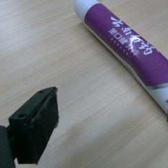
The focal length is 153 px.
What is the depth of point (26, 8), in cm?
20.4
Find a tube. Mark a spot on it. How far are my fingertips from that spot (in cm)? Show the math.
Where the fingertips would meet: pixel (114, 94), depth ~ 11.4 cm
Tube: pixel (128, 45), depth ~ 13.8 cm
Ahead = object depth - fingertip depth = 13.8 - 11.4 = 2.4 cm
Right of the fingertips ~ 1.5 cm
Down from the fingertips ~ -4.3 cm
Distance = sqrt(ahead**2 + right**2 + down**2) = sqrt(2.4**2 + 1.5**2 + (-4.3)**2) = 5.1 cm
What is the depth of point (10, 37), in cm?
17.5
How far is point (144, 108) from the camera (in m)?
0.137
